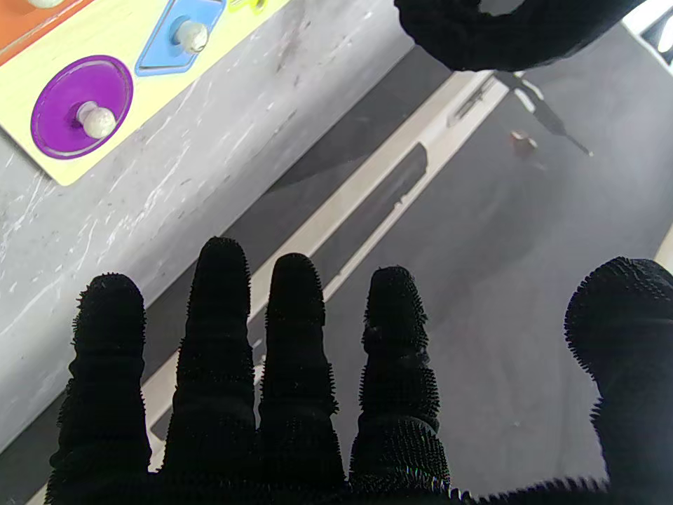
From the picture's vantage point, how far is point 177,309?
452 millimetres

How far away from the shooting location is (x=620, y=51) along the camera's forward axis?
0.915m

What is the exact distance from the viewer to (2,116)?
11.7 centimetres

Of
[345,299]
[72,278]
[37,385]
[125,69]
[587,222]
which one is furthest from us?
[587,222]

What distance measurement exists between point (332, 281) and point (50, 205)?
41.3cm

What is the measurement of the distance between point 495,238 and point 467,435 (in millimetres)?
315

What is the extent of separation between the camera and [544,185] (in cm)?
74.3

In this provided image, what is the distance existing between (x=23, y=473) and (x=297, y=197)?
0.454 meters

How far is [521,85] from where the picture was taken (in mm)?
785

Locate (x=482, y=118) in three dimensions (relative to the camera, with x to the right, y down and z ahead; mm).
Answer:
(260, -241, 730)

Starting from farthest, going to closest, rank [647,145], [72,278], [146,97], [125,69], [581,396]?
[647,145] > [581,396] > [72,278] > [146,97] > [125,69]

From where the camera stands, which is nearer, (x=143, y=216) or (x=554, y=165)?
(x=143, y=216)

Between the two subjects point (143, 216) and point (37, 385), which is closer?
point (143, 216)

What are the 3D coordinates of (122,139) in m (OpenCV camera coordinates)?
(-0.107, -0.056, 0.181)

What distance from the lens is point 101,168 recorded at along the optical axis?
0.191m

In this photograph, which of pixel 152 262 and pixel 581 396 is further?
pixel 581 396

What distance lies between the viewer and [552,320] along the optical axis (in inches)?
26.63

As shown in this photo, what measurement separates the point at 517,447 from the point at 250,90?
61.8 cm

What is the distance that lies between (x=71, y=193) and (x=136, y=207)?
0.231 ft

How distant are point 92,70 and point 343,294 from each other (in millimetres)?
454

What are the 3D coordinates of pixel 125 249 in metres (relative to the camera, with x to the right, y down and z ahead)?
(-0.166, -0.002, 0.283)

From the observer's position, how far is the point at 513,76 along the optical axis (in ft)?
2.568

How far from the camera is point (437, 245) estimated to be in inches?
24.97
